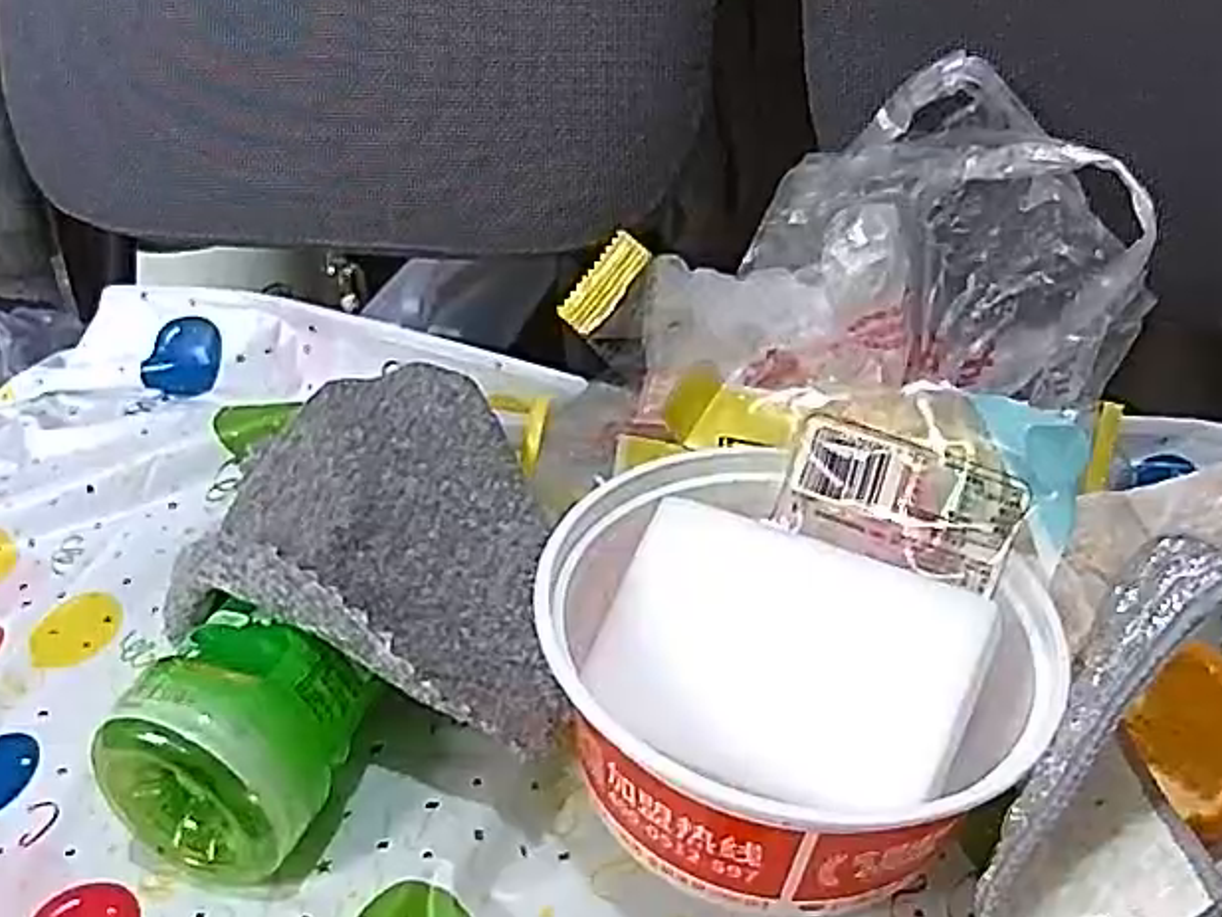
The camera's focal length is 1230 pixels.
Prompt: Toward the grey cloth @ (389,525), does the red-rimmed paper bowl @ (721,842) need to move up or down in the image?
Response: Up.

Prompt: From the red-rimmed paper bowl @ (721,842), in which camera directions and by how much does the green bottle @ (226,745) lie? Left/right, up/down, forward/back please. Report lengths in cm. No need to be exact.
Response: 13 centimetres left, then 2 centimetres up, then 3 centimetres forward.

Prompt: Measured against the red-rimmed paper bowl @ (721,842), does the grey cloth @ (389,525) sit left or right in the frame?
Response: Left.

Prompt: Is the green bottle narrow enough for gripper fingers that max out at 10 centimetres? Reply YES or NO.
Response: YES.

